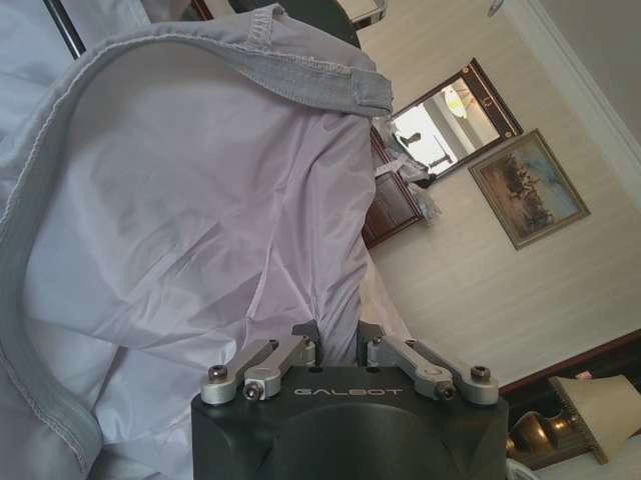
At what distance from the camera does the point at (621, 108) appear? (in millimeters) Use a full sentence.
Measured from the camera, the point at (621, 108) is 2950 mm away.
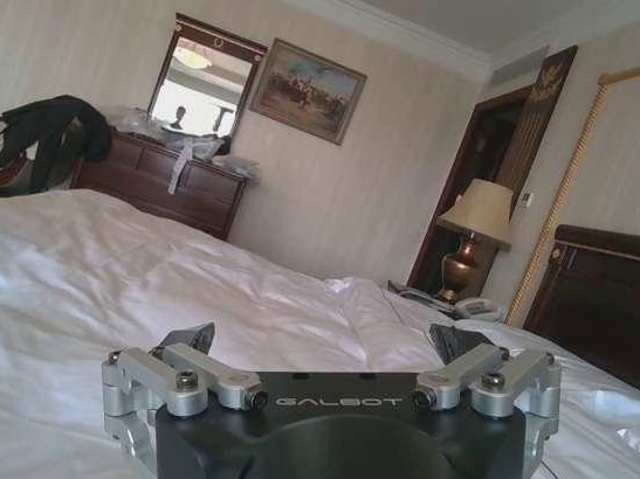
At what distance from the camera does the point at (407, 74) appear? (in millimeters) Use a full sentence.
Measured from the camera, the point at (407, 74) is 3843 mm away.
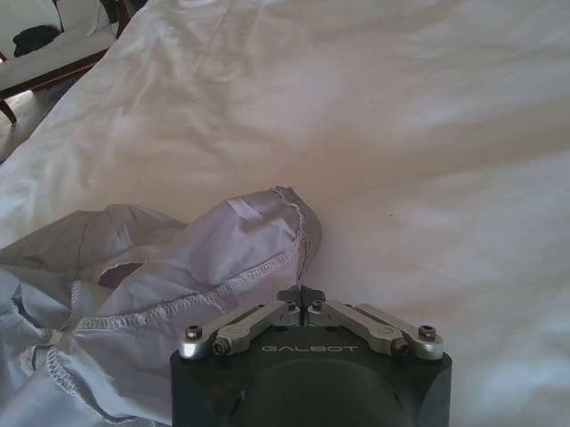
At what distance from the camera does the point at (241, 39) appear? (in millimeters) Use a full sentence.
Measured from the camera, the point at (241, 39) is 648 mm away.
